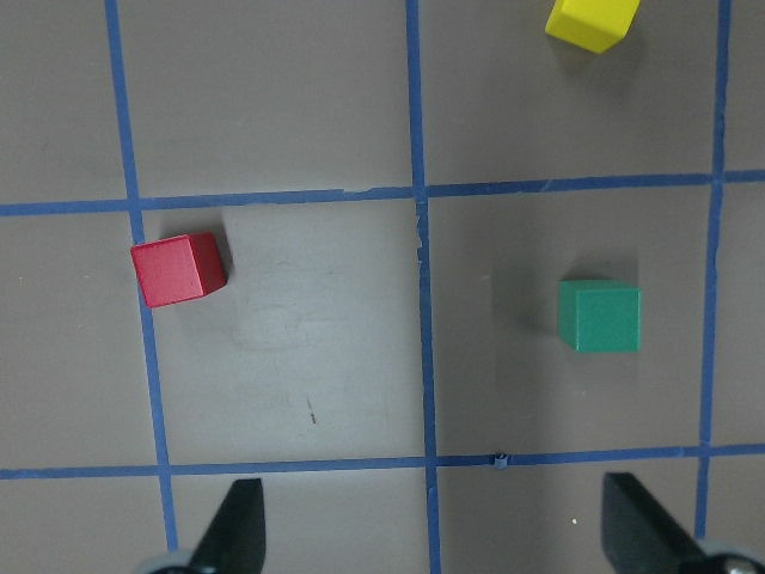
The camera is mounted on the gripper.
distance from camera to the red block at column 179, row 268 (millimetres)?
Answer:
Its depth is about 419 millimetres.
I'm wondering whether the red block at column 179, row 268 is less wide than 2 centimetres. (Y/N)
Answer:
N
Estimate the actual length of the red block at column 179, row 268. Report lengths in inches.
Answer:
Estimated 2.6 inches.
